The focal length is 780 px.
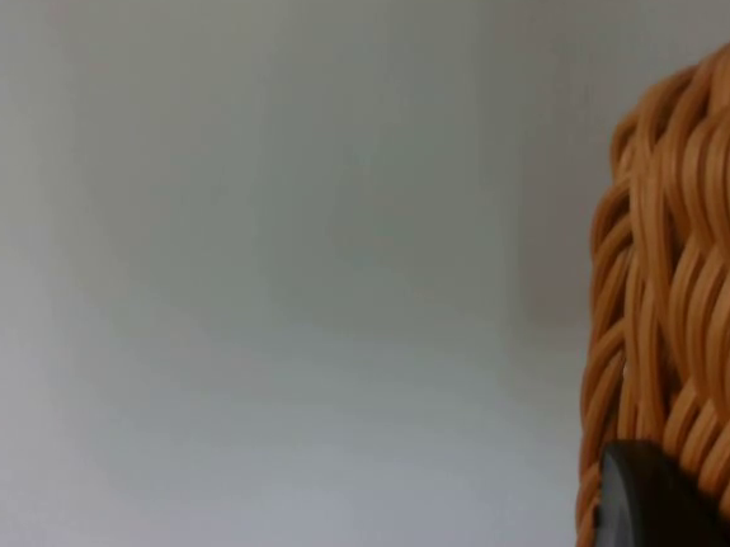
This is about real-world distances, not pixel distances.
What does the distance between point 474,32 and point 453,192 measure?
55 millimetres

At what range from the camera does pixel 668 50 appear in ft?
0.97

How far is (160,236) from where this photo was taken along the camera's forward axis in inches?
9.51

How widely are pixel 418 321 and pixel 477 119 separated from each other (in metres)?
0.07

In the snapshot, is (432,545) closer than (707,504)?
No

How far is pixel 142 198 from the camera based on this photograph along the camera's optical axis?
23.9cm

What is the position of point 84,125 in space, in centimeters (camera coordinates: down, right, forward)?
(-4.3, -8.2, 23.1)

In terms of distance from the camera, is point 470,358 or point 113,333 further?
point 470,358

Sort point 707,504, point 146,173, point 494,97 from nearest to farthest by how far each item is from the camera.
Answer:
point 707,504, point 146,173, point 494,97

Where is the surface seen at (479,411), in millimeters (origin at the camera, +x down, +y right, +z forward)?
(51, 42, 287)

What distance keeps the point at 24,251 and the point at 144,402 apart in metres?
0.06

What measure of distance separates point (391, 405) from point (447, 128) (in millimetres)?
99

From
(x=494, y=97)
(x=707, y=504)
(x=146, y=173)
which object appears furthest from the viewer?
(x=494, y=97)

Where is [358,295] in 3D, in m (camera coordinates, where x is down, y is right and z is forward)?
(0.007, -0.002, 0.266)

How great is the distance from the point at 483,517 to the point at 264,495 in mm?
86

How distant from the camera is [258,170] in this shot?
0.25 m

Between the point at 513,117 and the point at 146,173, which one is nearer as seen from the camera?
the point at 146,173

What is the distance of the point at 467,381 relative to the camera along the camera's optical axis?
284 millimetres

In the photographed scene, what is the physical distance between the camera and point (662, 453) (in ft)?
0.40

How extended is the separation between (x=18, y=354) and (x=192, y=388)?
0.05m

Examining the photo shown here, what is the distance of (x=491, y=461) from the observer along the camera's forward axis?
292 mm

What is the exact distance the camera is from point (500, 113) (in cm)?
27.7

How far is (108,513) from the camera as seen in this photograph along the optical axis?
245mm
